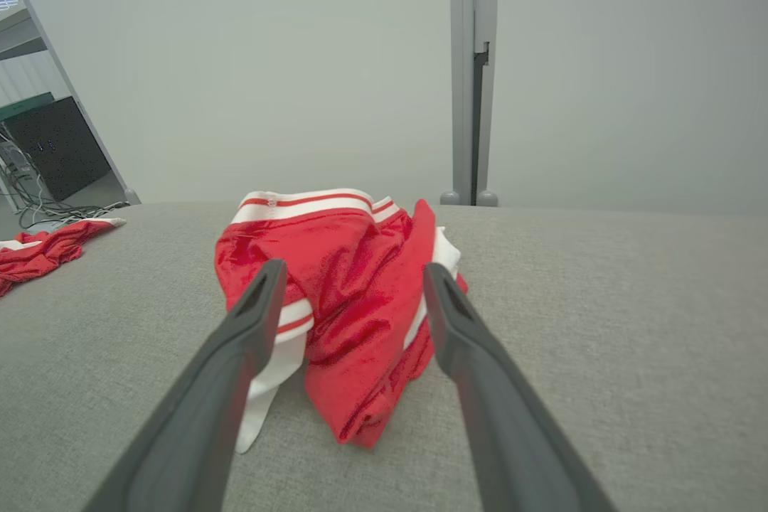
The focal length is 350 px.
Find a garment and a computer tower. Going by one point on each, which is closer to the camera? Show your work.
Garment: at (345, 284), depth ≈ 19.2 cm
Computer tower: at (11, 164), depth ≈ 176.1 cm
Compare the depths: 19.2 < 176.1
Closer to the camera: garment
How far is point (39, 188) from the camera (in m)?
1.773
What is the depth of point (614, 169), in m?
0.575
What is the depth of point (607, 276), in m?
0.272
